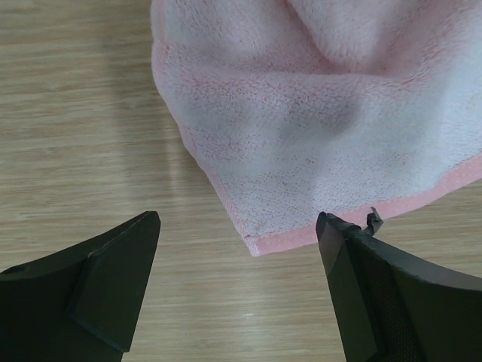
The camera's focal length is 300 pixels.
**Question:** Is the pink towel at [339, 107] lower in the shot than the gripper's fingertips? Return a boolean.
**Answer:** False.

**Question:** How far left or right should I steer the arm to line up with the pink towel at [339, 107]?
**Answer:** Right by 4.4 cm.

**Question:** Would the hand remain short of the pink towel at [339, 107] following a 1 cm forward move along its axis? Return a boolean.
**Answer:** True

